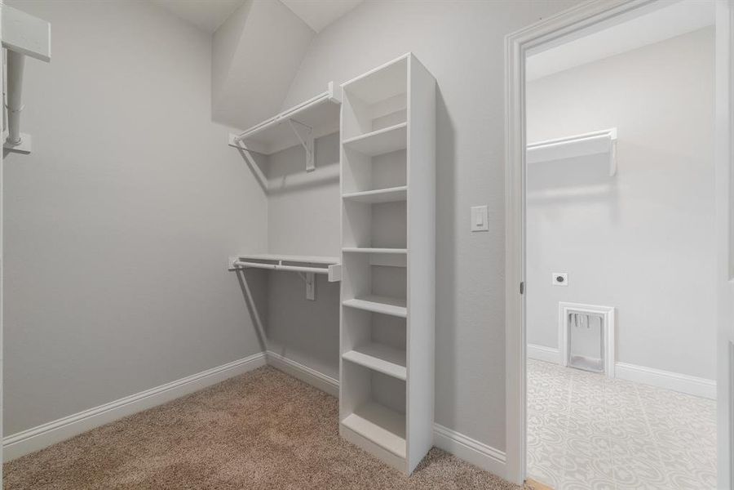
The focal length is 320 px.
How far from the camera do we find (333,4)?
81.8 inches

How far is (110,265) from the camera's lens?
1.92 meters

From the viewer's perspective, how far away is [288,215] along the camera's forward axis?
253 cm

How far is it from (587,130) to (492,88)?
5.29 feet

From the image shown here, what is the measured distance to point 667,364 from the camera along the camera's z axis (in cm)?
233

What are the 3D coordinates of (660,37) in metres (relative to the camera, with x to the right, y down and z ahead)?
(2.08, -1.46, 2.30)

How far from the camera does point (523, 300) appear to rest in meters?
1.49

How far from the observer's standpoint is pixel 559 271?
281cm

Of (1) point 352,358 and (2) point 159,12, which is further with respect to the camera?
(2) point 159,12

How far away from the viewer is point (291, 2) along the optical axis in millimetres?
2088

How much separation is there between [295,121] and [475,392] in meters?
1.99

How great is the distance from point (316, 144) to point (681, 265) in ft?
8.88

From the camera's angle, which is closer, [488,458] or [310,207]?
[488,458]

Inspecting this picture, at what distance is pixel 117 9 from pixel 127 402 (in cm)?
234

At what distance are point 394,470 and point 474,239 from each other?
1.16 meters

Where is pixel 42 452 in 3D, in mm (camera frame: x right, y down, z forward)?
(-1657, 1057, 1661)

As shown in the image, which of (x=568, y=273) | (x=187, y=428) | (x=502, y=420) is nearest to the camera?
(x=502, y=420)

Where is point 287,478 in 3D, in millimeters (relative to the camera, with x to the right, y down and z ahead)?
(-365, 1069, 1492)

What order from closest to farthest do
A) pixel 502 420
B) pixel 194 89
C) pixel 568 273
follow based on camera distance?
1. pixel 502 420
2. pixel 194 89
3. pixel 568 273

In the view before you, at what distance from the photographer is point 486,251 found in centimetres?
156

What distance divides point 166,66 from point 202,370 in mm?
2075

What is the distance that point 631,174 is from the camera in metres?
2.44

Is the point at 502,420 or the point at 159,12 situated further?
the point at 159,12
